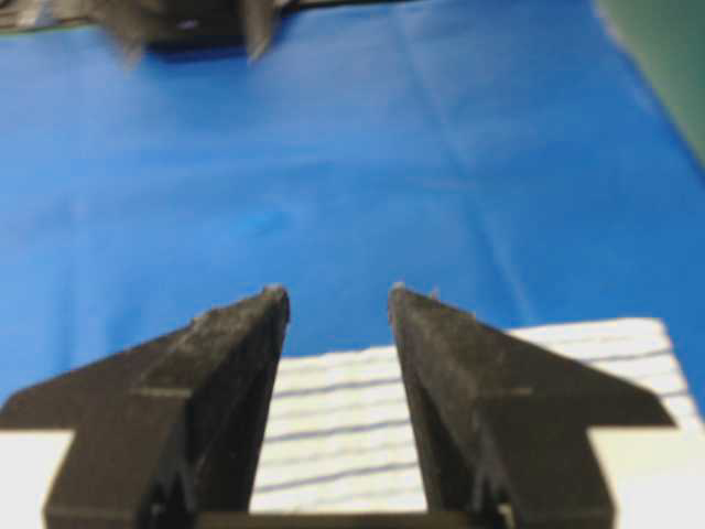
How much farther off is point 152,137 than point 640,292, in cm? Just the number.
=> 9.8
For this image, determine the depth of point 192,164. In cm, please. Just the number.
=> 54.2
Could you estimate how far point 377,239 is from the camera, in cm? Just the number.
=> 49.3
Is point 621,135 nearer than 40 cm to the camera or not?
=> no
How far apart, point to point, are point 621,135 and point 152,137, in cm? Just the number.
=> 36.9
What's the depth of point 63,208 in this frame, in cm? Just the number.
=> 51.2
